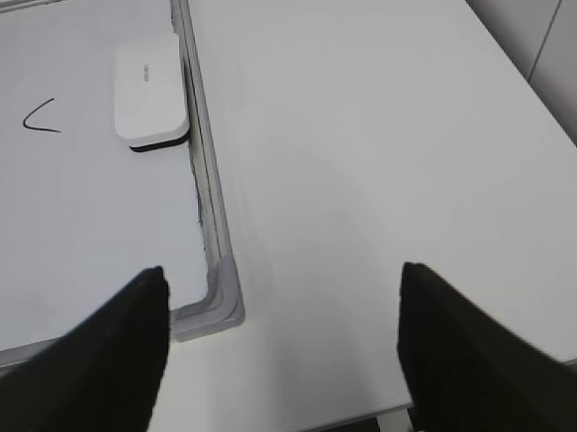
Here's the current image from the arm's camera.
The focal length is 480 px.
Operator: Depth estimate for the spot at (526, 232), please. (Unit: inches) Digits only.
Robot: 13.7
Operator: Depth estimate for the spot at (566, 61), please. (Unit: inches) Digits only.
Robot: 15.3
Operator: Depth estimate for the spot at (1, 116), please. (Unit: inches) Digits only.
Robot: 17.4
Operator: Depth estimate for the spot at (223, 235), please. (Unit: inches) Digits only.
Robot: 13.9
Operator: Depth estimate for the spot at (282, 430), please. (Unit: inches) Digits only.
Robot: 11.5
